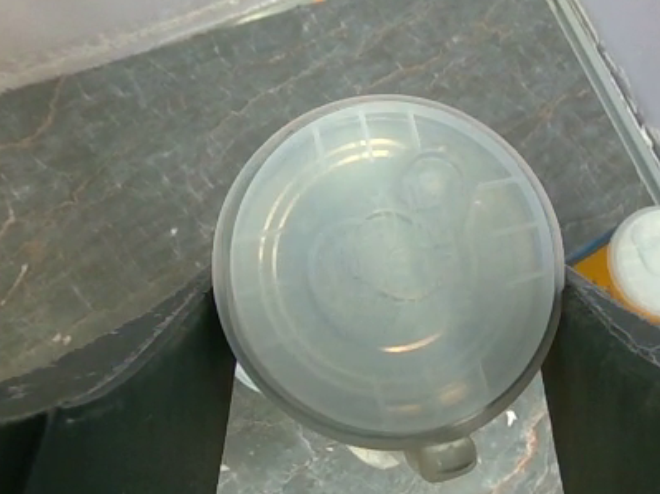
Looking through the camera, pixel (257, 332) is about 12.1cm away.
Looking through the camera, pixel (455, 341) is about 11.9cm away.
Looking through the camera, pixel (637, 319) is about 10.3cm away.
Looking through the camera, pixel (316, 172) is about 12.4cm away.
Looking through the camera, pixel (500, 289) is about 12.1cm away.
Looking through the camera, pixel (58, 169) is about 52.5cm away.
